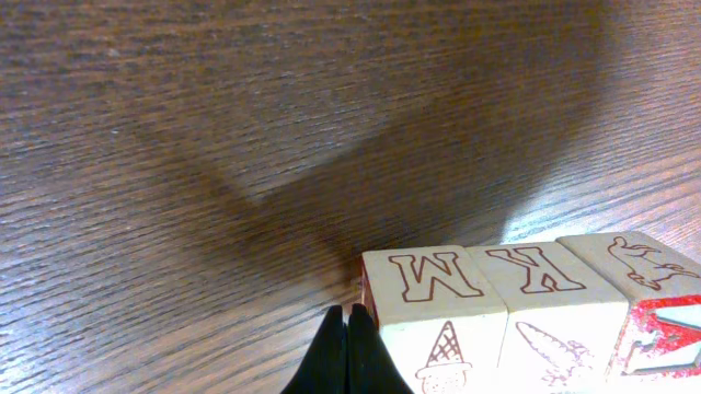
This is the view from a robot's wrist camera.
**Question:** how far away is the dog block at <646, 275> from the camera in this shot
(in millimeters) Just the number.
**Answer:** 93

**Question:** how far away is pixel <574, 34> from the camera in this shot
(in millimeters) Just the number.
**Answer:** 112

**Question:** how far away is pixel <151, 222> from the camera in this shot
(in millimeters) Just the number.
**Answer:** 78

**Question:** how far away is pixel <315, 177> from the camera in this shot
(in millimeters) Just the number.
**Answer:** 91

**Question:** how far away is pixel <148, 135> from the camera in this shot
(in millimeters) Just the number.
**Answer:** 72

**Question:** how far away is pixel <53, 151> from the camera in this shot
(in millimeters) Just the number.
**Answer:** 66

